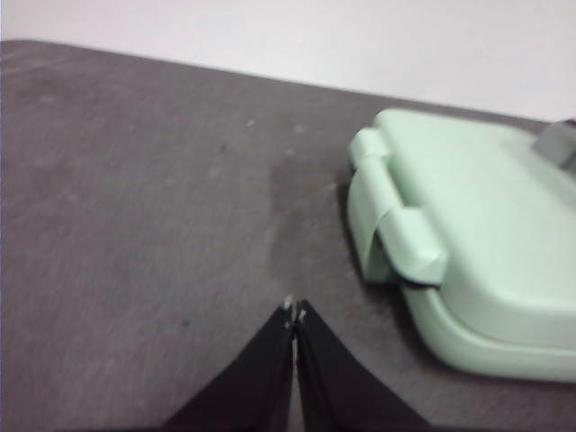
How far do you reckon pixel x=216, y=201 is from the dark grey table at x=135, y=226 in inches? Leave out the unit.
Answer:
3.0
Is it the case that pixel x=8, y=89 lies farther from the camera than the flat mint-green griddle cover at x=468, y=226? Yes or no?
Answer:
Yes.
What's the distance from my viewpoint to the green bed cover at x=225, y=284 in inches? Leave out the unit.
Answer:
No green bed cover in this image.
What's the depth of pixel x=389, y=256 in this frame in inches? Leave out the unit.
Answer:
9.9
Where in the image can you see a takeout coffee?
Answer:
Can't see any takeout coffee.
